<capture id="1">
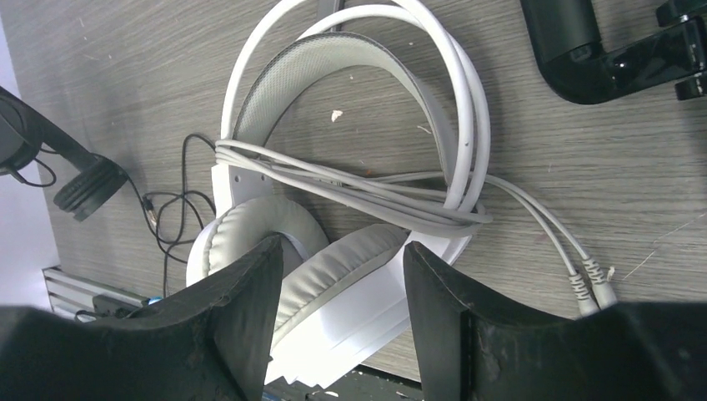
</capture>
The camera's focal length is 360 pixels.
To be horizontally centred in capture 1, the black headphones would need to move right.
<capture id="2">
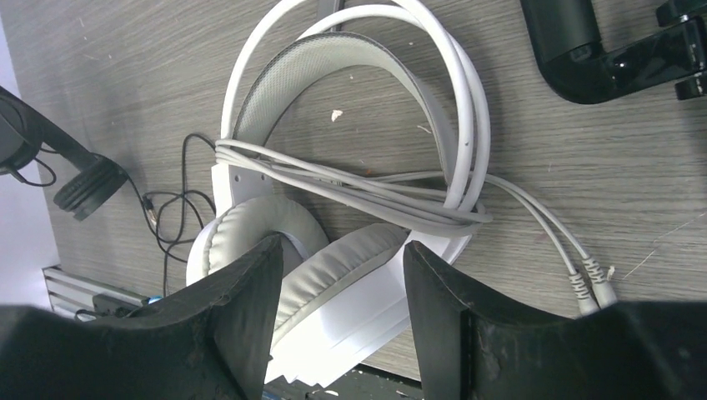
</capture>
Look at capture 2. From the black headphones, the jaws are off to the right as seen in the photo.
